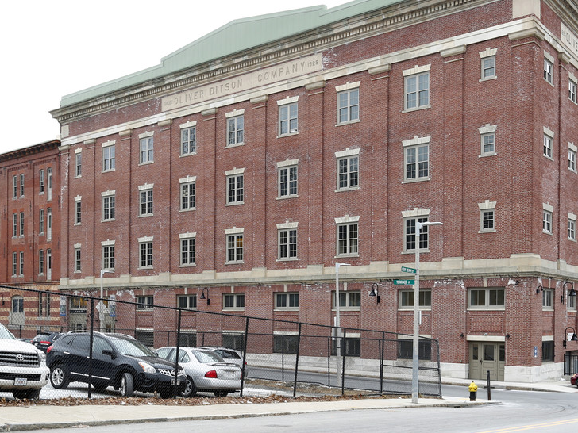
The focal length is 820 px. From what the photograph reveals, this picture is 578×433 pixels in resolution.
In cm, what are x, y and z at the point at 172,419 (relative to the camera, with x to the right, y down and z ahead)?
(-254, 442, 1807)

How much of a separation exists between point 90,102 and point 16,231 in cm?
1813

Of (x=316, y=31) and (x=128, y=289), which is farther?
(x=128, y=289)

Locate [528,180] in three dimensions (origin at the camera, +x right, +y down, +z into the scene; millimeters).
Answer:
(12203, -1849, 42244)

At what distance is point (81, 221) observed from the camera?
222 ft

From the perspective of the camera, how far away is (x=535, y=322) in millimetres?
42041

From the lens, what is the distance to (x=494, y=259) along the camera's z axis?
4290cm

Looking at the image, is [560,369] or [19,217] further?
[19,217]

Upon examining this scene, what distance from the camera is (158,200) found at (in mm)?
61010

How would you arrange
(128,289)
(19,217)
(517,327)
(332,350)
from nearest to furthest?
(517,327) < (332,350) < (128,289) < (19,217)

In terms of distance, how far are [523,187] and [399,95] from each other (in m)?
9.50

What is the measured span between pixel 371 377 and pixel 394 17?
20.4 metres

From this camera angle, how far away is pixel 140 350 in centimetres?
2323

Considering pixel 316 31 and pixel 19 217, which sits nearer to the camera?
pixel 316 31

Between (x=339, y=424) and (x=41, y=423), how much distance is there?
264 inches

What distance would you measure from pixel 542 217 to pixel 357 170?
11283 mm

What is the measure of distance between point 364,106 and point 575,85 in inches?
495

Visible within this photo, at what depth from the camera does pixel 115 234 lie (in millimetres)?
64478

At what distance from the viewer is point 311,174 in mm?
51487

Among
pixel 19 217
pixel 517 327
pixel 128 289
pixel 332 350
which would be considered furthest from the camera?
pixel 19 217

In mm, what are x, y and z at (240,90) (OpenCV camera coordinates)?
(-3349, -8682, 56160)

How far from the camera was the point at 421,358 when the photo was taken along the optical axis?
151 feet

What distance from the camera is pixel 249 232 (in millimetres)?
54674
